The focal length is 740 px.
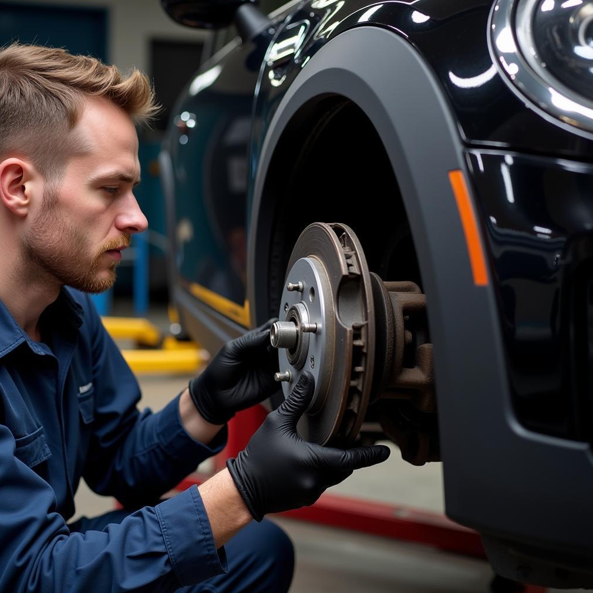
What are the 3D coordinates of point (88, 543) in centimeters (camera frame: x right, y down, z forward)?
(-25, 29, 88)

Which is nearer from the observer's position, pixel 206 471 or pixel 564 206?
pixel 564 206

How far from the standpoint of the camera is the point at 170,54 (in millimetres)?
6498

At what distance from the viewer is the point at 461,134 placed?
2.28 ft

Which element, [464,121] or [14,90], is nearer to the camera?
[464,121]

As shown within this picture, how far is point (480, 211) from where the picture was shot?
68cm

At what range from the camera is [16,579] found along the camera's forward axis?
2.74ft

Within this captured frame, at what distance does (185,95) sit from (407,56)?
1.33 meters

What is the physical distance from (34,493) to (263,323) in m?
0.44

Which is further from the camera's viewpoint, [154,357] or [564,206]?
[154,357]

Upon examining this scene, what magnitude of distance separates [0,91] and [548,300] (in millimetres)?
810

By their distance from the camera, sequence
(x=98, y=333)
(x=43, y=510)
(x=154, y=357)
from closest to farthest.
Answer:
(x=43, y=510)
(x=98, y=333)
(x=154, y=357)

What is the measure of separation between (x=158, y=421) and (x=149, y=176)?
5.19 meters

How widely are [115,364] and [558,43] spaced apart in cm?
93

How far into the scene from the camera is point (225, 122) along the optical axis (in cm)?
146

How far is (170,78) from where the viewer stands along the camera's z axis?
6.51m

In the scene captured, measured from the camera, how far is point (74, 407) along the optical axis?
1167mm

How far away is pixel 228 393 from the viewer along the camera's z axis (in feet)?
3.95

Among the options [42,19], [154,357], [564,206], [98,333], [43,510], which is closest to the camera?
[564,206]

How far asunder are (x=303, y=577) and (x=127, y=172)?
946 mm

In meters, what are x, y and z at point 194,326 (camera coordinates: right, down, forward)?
(-0.26, 0.08, 1.90)

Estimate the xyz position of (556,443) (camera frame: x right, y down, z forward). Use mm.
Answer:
(234, 132, 666)

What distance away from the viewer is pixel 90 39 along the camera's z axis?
6.54m
